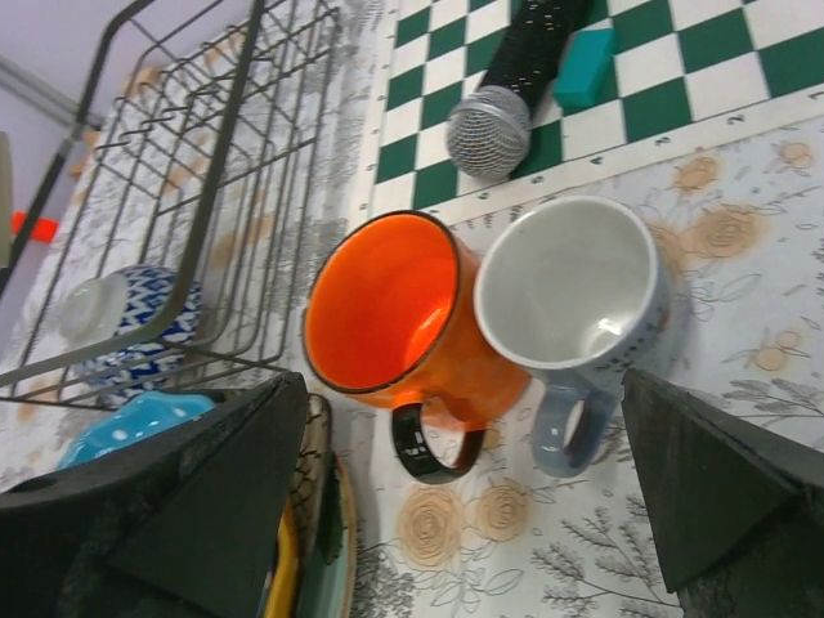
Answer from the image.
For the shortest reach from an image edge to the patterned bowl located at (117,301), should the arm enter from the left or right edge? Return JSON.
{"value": "left"}
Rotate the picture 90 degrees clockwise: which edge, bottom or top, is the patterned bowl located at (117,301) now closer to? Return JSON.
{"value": "top"}
